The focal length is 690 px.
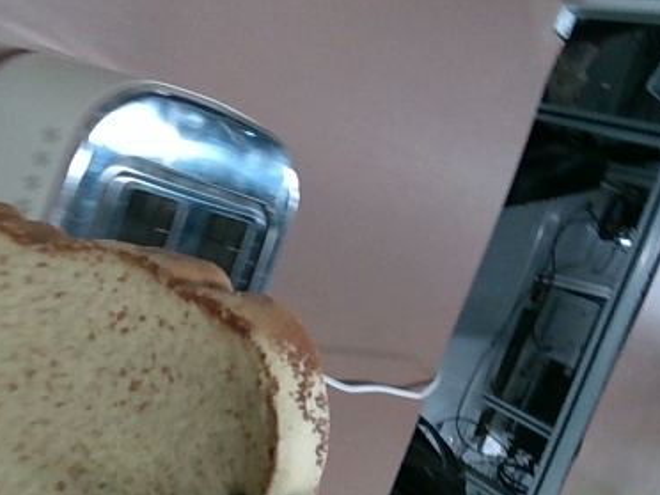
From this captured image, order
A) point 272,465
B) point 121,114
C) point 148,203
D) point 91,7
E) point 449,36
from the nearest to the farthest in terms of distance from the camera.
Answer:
1. point 272,465
2. point 121,114
3. point 148,203
4. point 91,7
5. point 449,36

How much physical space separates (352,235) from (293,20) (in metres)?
0.23

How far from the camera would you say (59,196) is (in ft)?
1.08

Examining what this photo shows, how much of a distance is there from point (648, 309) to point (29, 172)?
1335mm

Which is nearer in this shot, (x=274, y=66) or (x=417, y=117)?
(x=274, y=66)

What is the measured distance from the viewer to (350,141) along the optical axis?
697 mm

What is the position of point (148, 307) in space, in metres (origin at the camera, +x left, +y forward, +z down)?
(0.042, 0.157, 0.014)

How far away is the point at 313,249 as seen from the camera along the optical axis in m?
0.71

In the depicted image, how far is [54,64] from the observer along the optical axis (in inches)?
16.32

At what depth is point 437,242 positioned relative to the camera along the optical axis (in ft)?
2.77

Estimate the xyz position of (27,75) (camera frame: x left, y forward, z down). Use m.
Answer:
(0.181, 0.408, -0.102)

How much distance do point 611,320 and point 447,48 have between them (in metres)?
0.86

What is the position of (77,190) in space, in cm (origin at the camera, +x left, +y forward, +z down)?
(12.3, 33.1, -2.7)

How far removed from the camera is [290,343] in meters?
0.15

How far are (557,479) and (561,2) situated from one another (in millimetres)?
983

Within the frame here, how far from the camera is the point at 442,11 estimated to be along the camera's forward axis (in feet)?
2.39

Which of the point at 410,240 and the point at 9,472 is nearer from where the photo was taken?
the point at 9,472

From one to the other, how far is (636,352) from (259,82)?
3.769 ft

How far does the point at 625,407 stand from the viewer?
150.9cm

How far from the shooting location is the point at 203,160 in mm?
372

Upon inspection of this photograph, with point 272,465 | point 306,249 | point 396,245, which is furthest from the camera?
point 396,245

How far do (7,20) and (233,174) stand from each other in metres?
0.20

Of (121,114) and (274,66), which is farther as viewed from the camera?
(274,66)
